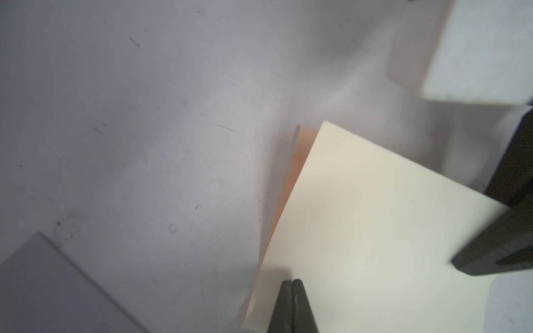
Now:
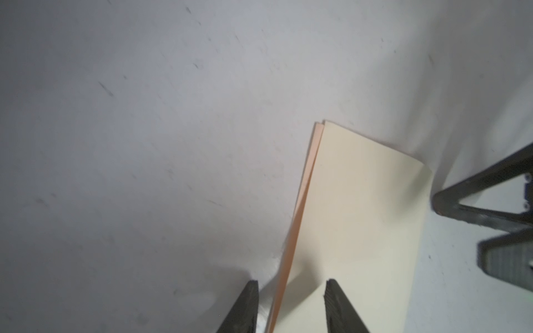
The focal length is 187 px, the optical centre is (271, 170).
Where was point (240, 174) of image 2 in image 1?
[242, 95]
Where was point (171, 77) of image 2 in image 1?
[174, 19]
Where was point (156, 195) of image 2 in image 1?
[170, 118]
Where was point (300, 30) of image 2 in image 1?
out of view
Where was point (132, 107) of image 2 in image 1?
[147, 48]
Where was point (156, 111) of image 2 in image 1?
[164, 49]
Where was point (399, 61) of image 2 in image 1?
out of view
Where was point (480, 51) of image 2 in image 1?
out of view
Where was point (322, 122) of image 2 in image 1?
moved
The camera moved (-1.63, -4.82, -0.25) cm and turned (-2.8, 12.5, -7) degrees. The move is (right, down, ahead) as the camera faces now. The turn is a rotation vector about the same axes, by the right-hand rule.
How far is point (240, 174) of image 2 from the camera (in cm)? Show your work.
Same point in image 1: (242, 95)
Lens distortion: small
Corrected for the turn = (242, 95) rotated by (2.8, -12.5, 7) degrees = (208, 74)
Shift in y = 74 - 174 = -100 px
Pixels from centre = 74 - 170 = -96 px
Depth = (focal length * move down - pixels from centre * move ahead) / shift = (187 * (-4.82) - (-96) * (-0.25)) / (-100) = (-901.34 - 24) / (-100) = -925.34 / (-100) = 9.3 cm
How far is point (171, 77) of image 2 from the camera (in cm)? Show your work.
Same point in image 1: (174, 19)
Lens distortion: small, but non-square pixels can throw off triangulation
Estimated depth: about 8.8 cm
